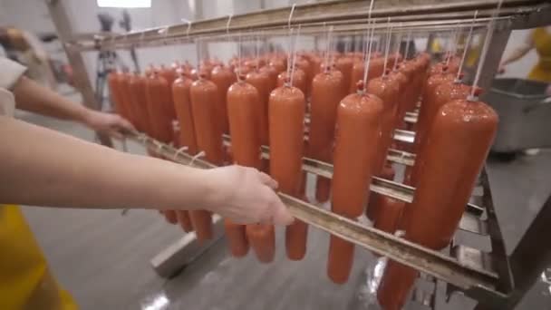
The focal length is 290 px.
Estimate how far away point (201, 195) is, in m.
0.47
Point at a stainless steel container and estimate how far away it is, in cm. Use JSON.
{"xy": [520, 114], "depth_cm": 207.4}
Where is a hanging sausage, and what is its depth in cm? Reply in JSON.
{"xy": [352, 169], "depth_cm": 60.2}
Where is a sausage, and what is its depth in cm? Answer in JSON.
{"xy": [445, 180], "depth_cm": 50.7}
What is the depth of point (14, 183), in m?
0.34
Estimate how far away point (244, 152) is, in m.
0.74
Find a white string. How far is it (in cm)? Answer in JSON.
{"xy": [466, 46], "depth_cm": 59.0}
